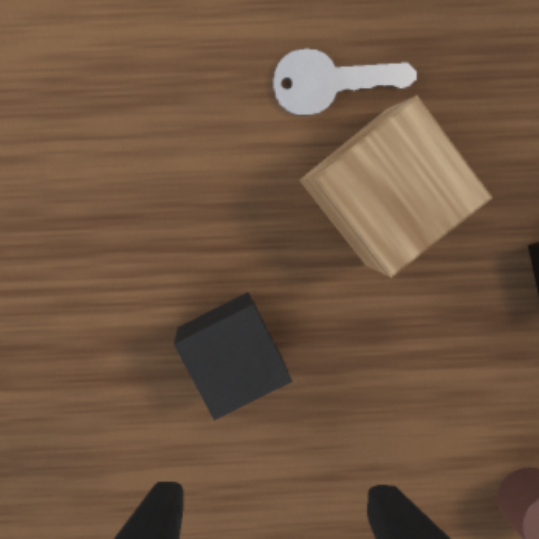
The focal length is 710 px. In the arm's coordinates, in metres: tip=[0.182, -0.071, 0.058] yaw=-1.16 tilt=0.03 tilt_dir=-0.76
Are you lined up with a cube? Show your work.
Cube: pixel (231, 357)
Going straight down, the gripper lands at: (251, 386)
Error right in the image ~ -0.007 m
Error up in the image ~ 0.009 m
Image right, in the arm's axes = (cos(yaw), sin(yaw)) = (cos(-1.16), sin(-1.16)) = (0.399, -0.917)
Image up, in the arm's axes = (-sin(yaw), cos(yaw)) = (0.917, 0.399)
Move = error right * image right + error up * image up = -0.007 * (0.399, -0.917) + 0.009 * (0.917, 0.399) = (0.005, 0.010) m
New position = tip + move = (0.182, -0.071) + (0.005, 0.010) = (0.187, -0.061) m
Length of the move = sqrt(0.005**2 + 0.010**2) = 0.011 m
Lined up (within 0.02 m)? 0.011 < 0.02, so yes
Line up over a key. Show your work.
Key: pixel (330, 79)
Going straight down, the gripper lands at: (251, 386)
Error right in the image ~ 0.026 m
Error up in the image ~ 0.101 m
Image right, in the arm's axes = (cos(yaw), sin(yaw)) = (cos(-1.16), sin(-1.16)) = (0.399, -0.917)
Image up, in the arm's axes = (-sin(yaw), cos(yaw)) = (0.917, 0.399)
Move = error right * image right + error up * image up = 0.026 * (0.399, -0.917) + 0.101 * (0.917, 0.399) = (0.103, 0.016) m
New position = tip + move = (0.182, -0.071) + (0.103, 0.016) = (0.285, -0.055) m
Length of the move = sqrt(0.103**2 + 0.016**2) = 0.104 m
Lined up before moving (within 0.02 m)? 0.104 >= 0.02, so no
